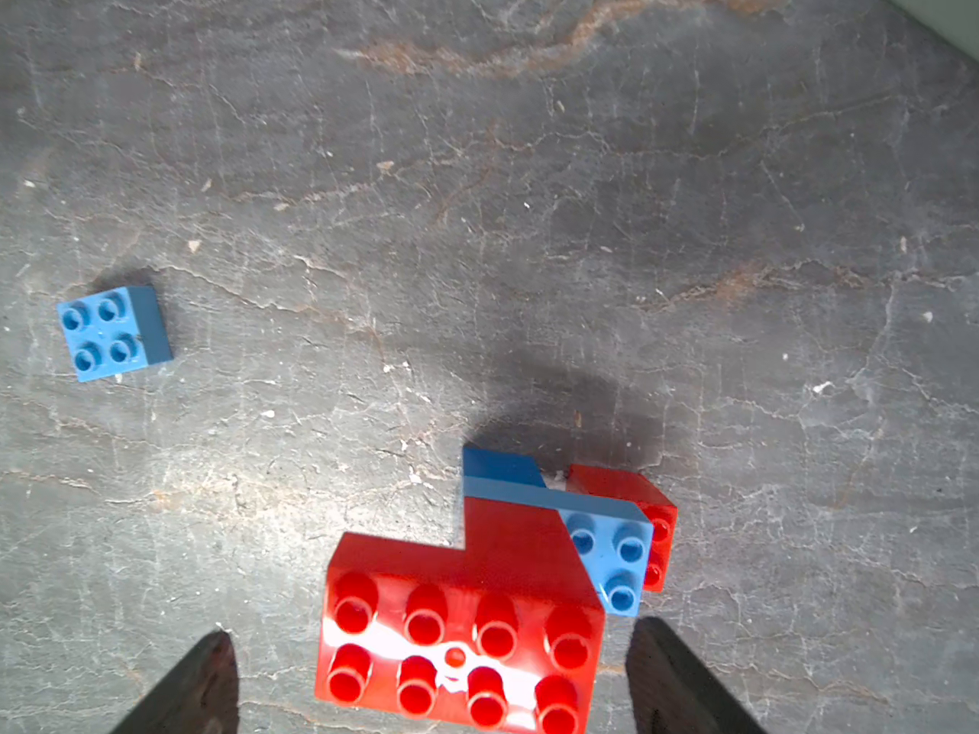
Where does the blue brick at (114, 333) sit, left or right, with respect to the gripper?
Left.
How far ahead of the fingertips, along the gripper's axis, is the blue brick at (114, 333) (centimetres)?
Around 13.5 centimeters.
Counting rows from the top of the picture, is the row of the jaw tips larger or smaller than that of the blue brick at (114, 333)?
Larger.
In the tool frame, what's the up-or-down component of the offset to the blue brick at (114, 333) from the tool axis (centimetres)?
Up 1.0 centimeters.
